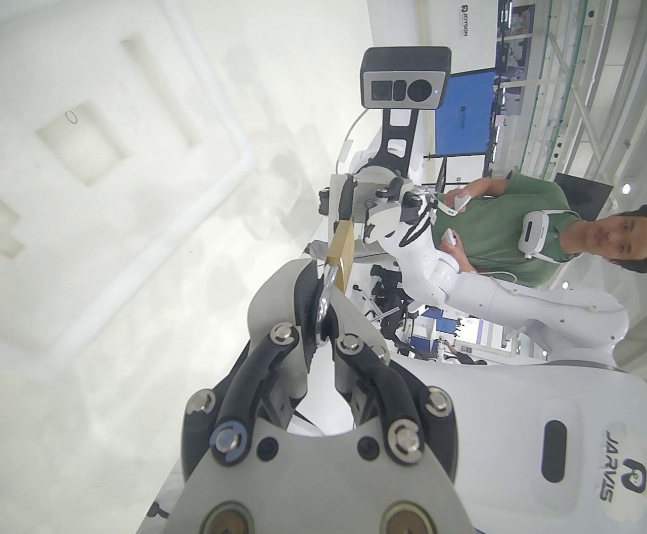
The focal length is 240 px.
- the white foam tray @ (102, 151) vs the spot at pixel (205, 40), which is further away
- I think the spot at pixel (205, 40).
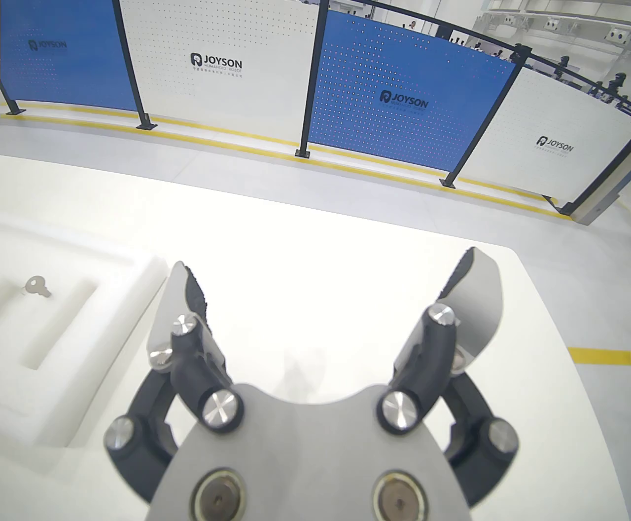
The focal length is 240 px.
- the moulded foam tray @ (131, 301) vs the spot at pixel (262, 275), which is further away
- I think the spot at pixel (262, 275).
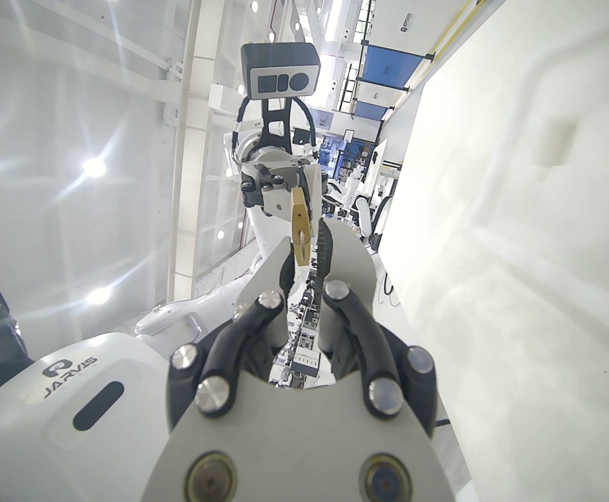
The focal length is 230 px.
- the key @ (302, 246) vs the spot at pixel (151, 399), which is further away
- I think the spot at pixel (151, 399).
